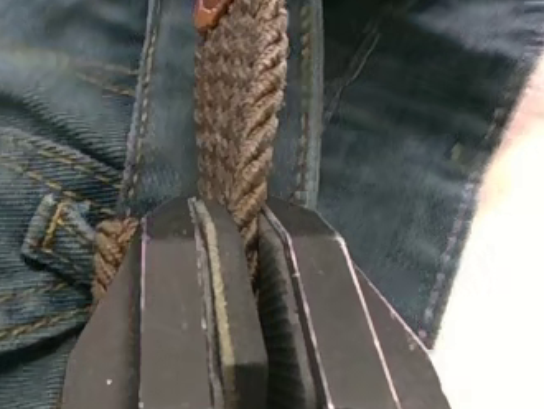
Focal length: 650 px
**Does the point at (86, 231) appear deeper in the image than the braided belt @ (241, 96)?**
yes

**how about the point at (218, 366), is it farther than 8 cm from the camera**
no

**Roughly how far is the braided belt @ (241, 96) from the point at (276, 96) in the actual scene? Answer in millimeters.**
5 mm

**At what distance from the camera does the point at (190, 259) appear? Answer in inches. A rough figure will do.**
3 in

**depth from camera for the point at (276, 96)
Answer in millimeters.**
91 mm

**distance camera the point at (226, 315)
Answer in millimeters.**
67 mm

